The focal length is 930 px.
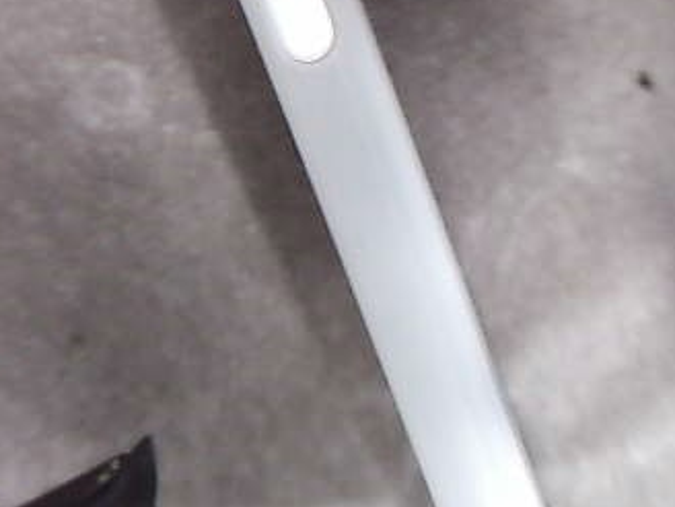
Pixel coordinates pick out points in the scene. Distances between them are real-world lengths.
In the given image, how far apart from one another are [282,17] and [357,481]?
0.282 ft

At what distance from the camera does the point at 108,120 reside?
0.185 m

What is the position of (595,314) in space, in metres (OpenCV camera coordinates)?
(0.049, 0.012, 0.174)

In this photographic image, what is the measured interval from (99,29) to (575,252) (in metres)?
0.099

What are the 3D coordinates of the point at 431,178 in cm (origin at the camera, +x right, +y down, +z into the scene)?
(1.8, -1.4, 17.9)

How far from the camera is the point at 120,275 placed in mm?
184

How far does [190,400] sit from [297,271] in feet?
0.104

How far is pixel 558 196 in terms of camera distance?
175mm

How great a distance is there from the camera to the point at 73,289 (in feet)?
0.608

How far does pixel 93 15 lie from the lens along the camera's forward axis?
0.186 metres

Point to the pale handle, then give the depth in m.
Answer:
[377, 198], 0.164 m

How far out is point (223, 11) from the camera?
183mm

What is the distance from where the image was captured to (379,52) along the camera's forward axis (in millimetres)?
180

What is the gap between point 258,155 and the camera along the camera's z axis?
18.2 cm

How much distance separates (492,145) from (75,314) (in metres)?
0.085
